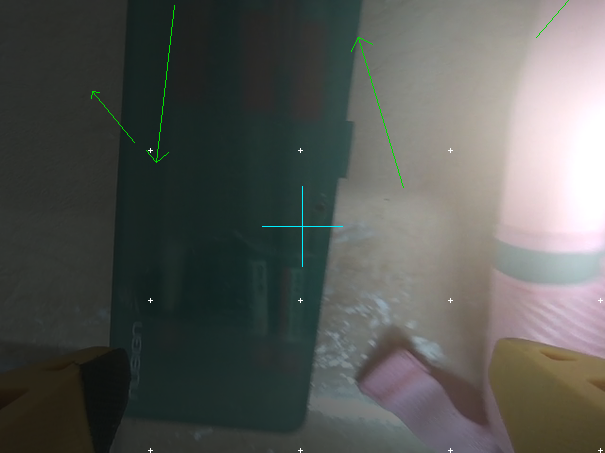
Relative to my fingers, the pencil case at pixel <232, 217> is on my left.
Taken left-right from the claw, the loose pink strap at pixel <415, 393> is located 0.043 m right.
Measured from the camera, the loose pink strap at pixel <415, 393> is 0.145 m away.
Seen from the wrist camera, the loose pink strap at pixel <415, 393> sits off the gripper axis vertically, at 0.051 m down.
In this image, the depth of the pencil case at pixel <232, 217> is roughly 0.118 m.
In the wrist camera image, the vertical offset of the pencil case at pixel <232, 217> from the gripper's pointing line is 0.023 m up.
